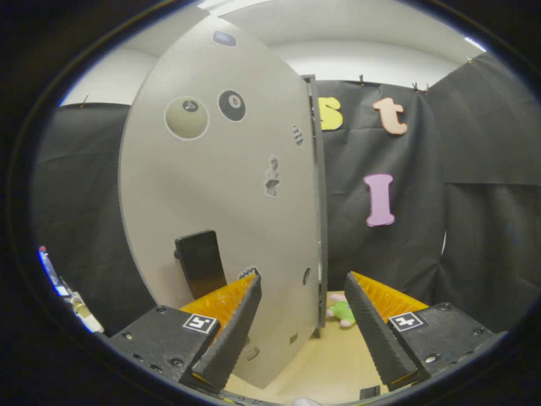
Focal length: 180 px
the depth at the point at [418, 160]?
roughly 72.3 cm
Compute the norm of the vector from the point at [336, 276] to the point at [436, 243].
roughly 66.9 cm
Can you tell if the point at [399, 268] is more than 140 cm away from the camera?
no
